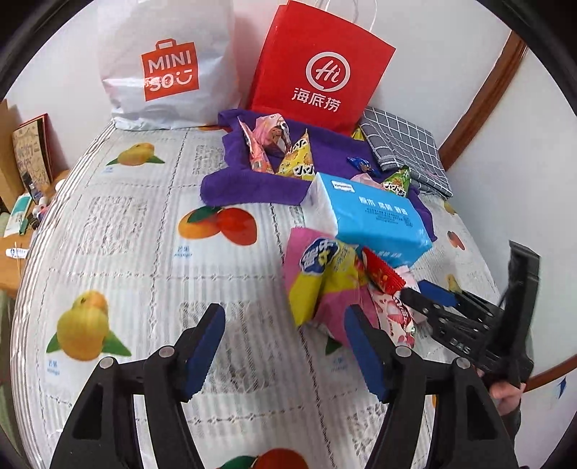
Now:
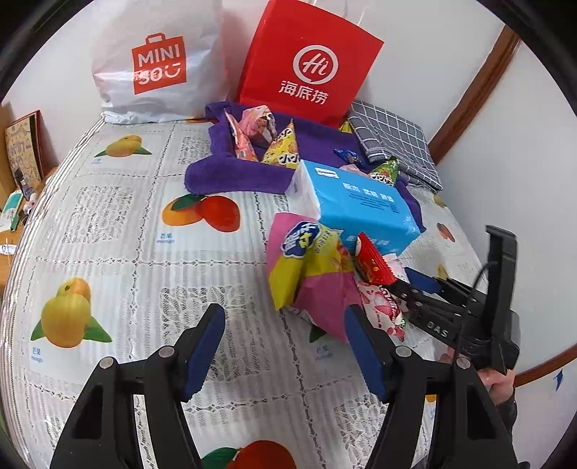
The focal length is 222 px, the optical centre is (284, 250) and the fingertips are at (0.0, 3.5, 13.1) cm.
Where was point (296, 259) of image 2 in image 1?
[316, 276]
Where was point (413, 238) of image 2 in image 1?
[425, 250]
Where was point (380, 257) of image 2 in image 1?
[394, 271]
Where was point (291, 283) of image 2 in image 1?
[311, 299]
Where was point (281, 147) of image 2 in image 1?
[296, 158]
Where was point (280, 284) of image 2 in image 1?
[300, 300]
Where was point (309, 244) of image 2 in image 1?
[328, 261]
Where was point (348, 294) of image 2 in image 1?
[364, 309]
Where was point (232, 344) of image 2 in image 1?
[252, 358]
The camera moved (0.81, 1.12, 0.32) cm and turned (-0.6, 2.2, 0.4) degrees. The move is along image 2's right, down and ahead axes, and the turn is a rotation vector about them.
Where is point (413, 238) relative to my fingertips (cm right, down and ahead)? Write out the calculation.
Match in image 1: (425, 250)
Lens distortion: too large to triangulate
Estimated depth ≈ 24.7 cm
Right of the camera ≈ 16.3 cm
Down from the camera ≈ -1.5 cm
From the fingertips = (right, down, depth) − fingertips = (16.3, -1.5, 24.7) − (0.0, 3.5, 13.1) = (16.3, -5.0, 11.6) cm
Between the fingers? no
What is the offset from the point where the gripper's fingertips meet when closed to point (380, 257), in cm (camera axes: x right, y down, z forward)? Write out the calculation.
Match in image 1: (394, 271)
Lens distortion: too large to triangulate
Estimated depth ≈ 19.9 cm
Right of the camera ≈ 9.2 cm
Down from the camera ≈ 0.6 cm
From the fingertips = (right, down, depth) − fingertips = (9.2, 0.6, 19.9) − (0.0, 3.5, 13.1) = (9.2, -2.9, 6.8) cm
Between the fingers? no
